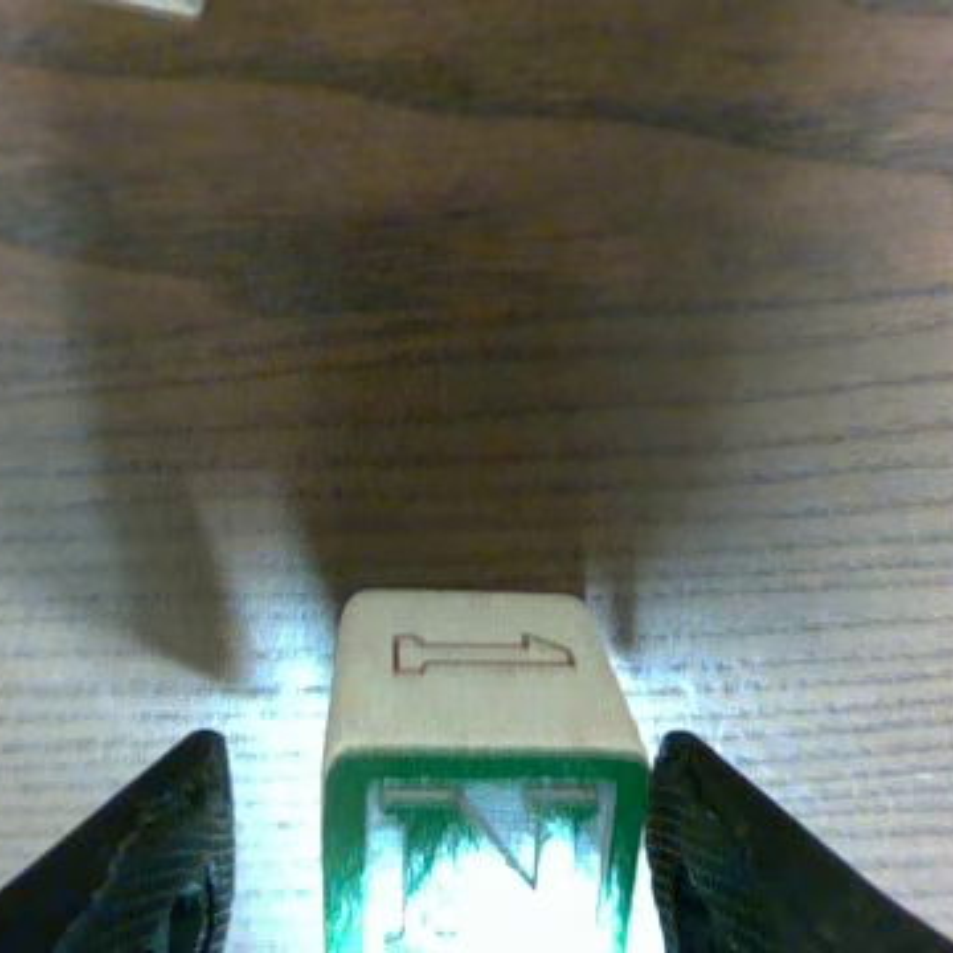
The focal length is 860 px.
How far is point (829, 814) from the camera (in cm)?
11.8
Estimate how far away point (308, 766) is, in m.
0.112
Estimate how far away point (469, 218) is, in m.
0.090
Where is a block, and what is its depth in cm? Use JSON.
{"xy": [488, 763], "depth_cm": 7.7}
